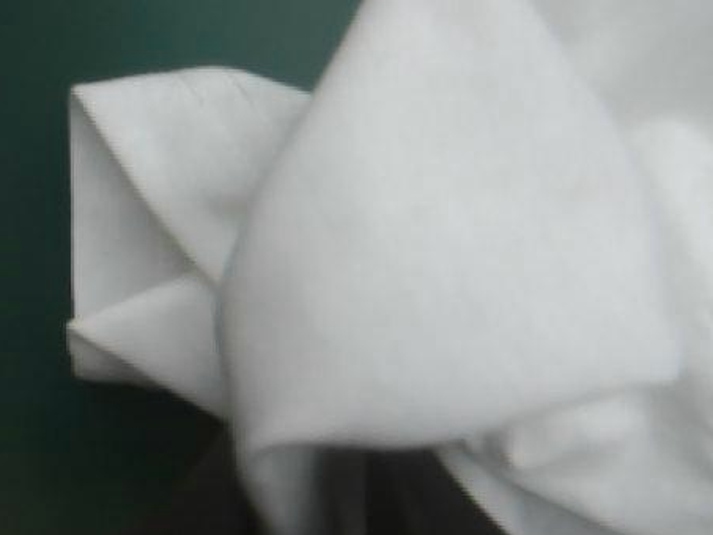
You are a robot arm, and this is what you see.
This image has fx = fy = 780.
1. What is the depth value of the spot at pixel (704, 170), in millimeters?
137 millimeters
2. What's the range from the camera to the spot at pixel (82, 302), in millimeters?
138 millimeters
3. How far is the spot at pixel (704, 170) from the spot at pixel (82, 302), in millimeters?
111 millimeters
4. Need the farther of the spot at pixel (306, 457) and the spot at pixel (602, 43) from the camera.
the spot at pixel (602, 43)
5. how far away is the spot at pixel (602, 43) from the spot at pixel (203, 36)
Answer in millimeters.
71 millimeters
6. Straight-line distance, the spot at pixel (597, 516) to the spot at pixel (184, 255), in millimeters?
85 millimeters
